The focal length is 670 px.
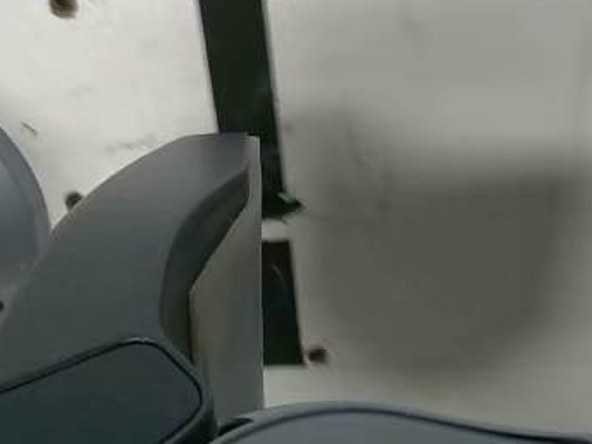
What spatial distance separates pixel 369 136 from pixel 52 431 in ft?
0.520

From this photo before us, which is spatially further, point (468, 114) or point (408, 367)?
point (408, 367)

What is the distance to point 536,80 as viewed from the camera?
200mm

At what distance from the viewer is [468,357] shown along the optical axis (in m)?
0.246

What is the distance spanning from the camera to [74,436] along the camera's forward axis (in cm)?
6.5

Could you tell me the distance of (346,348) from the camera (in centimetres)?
24.6

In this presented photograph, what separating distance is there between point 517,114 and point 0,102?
0.159 metres

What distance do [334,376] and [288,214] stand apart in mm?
69

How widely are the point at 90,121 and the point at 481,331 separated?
15.1cm

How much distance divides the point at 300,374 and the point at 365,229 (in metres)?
0.065

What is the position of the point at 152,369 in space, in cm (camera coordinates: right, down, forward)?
(-1.5, 1.6, 7.1)

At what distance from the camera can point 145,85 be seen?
0.667 ft

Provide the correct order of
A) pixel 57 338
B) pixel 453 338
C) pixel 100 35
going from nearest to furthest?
1. pixel 57 338
2. pixel 100 35
3. pixel 453 338

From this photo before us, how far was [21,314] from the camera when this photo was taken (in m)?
0.079

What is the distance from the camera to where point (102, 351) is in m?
0.073

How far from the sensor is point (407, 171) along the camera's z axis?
0.703 feet

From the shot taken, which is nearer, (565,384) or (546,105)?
(546,105)

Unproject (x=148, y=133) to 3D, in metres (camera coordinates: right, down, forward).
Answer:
(-0.047, -0.028, 0.210)

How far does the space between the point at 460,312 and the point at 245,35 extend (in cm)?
11.9

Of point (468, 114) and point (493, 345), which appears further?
point (493, 345)

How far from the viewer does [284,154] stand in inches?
8.38

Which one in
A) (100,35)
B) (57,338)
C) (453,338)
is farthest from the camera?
(453,338)

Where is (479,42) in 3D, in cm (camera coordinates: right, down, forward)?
(5.2, -5.1, 19.5)
